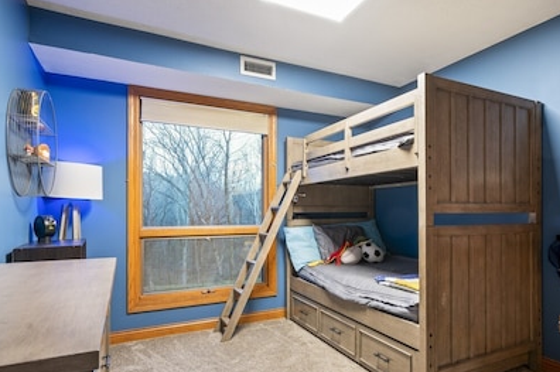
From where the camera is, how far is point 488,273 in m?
2.19

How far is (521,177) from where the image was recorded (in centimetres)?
233

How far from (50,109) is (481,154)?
3247mm

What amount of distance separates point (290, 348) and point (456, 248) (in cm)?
160

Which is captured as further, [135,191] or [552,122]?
[135,191]

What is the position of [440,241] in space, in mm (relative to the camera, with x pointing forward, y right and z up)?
(2060, 951, -325)

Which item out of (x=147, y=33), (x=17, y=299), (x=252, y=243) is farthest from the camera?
(x=252, y=243)

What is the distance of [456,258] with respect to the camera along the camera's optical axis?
2094 mm

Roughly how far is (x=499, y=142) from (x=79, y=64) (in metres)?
3.14

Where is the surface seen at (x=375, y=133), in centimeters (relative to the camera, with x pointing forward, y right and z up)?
(259, 69, 37)

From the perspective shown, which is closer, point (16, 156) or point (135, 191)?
point (16, 156)

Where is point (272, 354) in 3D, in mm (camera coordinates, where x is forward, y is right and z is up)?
(2876, -41, -1304)

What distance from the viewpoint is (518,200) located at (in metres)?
2.31

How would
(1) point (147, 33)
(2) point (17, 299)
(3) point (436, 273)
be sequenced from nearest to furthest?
(2) point (17, 299), (3) point (436, 273), (1) point (147, 33)

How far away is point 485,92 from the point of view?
2227 mm

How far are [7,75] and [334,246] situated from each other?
272cm

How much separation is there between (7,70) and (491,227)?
3.00 m

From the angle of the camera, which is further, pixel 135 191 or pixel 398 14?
pixel 135 191

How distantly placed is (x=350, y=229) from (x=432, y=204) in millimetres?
1911

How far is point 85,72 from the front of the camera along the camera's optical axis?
3.41m

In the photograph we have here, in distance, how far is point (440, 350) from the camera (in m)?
2.00

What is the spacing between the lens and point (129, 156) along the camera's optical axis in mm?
3582

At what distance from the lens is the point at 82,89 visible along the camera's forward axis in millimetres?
3530
